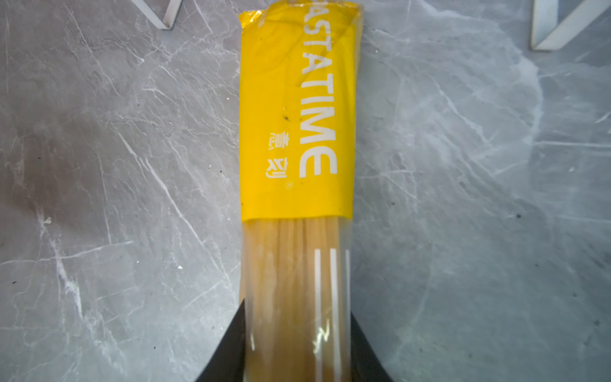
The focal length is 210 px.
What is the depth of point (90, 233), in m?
0.173
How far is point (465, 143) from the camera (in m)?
0.130
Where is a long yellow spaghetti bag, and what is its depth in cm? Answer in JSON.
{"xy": [300, 37], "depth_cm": 12.4}
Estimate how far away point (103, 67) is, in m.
0.208
